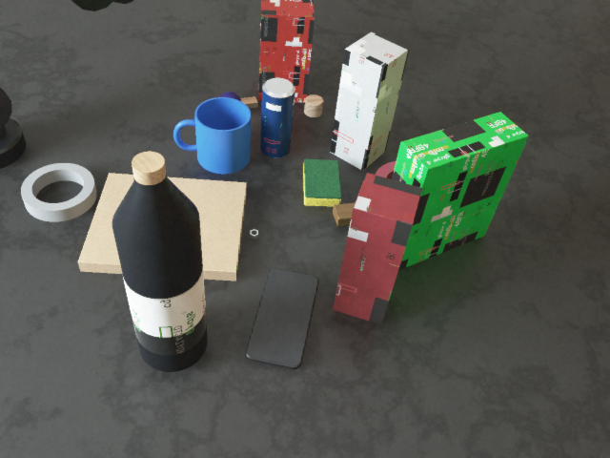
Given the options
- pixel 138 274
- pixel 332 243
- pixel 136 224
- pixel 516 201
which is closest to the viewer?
pixel 136 224

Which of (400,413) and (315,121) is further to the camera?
(315,121)

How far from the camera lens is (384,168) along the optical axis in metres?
1.03

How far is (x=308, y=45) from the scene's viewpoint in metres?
1.08

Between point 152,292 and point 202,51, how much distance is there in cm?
76.9

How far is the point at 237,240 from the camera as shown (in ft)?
2.93

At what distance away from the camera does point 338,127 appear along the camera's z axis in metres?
1.03

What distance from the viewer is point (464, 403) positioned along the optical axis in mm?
768

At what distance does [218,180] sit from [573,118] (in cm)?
73.2

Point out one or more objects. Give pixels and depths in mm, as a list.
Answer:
- bottle (162, 266): 612 mm
- cylinder (314, 106): 1126 mm
- box (367, 99): 957 mm
- sponge (321, 182): 989 mm

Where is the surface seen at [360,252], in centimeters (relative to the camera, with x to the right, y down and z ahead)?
(6.9, 2.9, 74.8)

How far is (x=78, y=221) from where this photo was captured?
92.0cm

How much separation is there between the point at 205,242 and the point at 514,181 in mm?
556

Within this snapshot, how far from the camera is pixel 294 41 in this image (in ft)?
3.53

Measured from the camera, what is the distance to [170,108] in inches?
44.43

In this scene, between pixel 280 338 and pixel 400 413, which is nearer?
pixel 400 413

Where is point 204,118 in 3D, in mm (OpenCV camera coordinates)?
(-170, -186, 1021)

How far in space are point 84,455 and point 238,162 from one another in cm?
51.2
